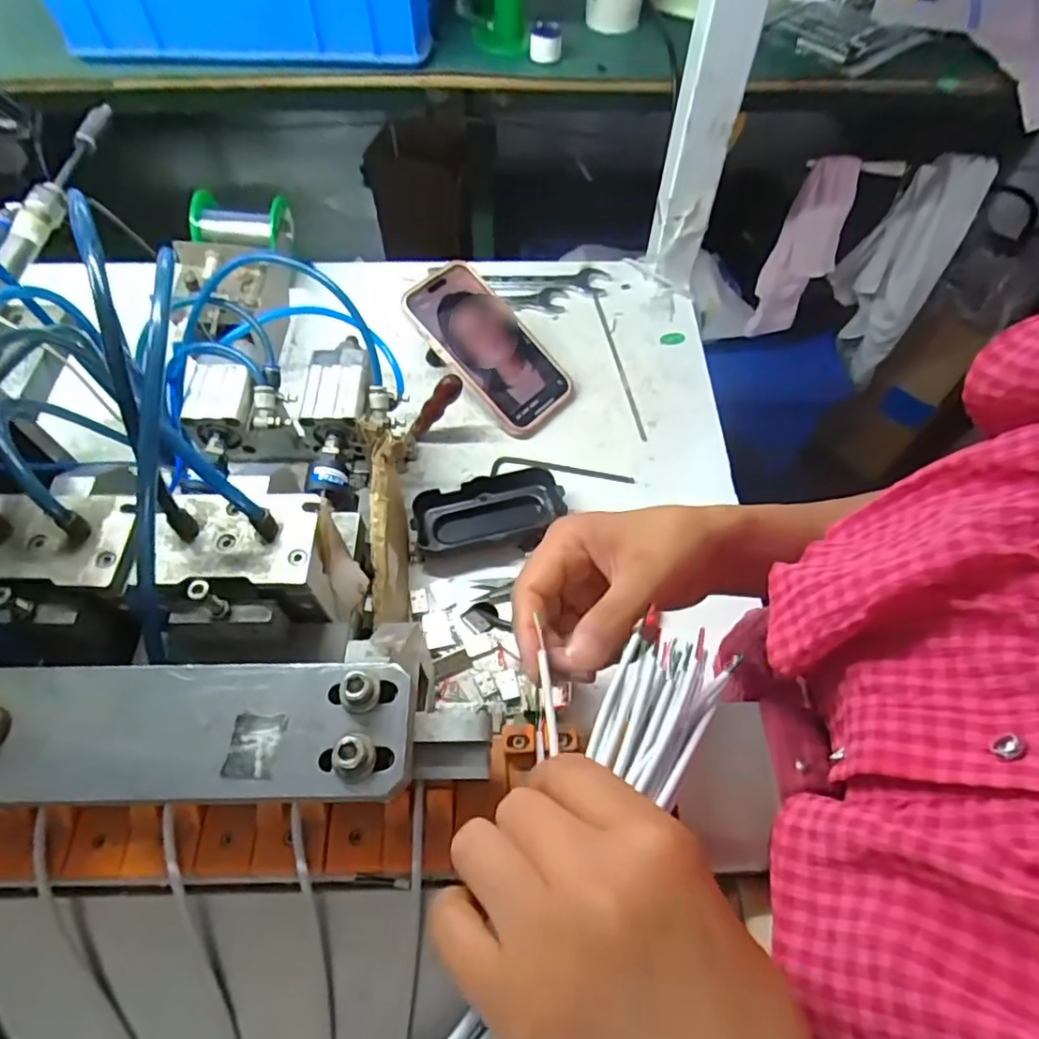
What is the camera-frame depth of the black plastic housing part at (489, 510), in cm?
46.0
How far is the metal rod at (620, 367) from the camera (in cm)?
55.7
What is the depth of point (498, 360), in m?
0.511
